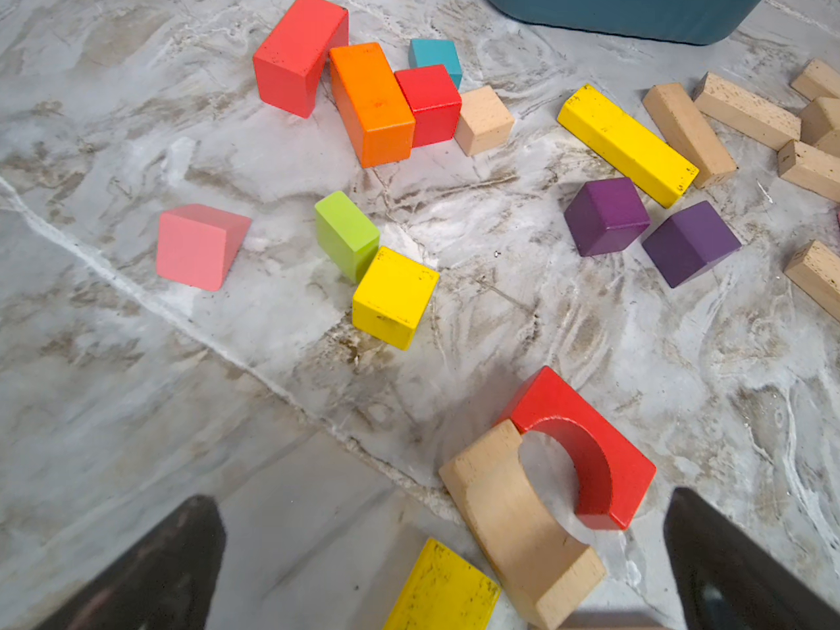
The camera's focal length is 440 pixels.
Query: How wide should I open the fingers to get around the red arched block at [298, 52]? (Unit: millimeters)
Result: ~32mm
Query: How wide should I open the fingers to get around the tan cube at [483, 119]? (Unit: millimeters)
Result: ~32mm
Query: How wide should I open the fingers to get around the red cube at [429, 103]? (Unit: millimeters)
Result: ~29mm
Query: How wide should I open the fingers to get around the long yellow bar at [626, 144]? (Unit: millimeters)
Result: ~32mm
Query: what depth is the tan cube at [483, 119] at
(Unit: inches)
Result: ~10.1in
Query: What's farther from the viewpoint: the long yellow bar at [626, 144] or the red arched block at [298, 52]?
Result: The long yellow bar
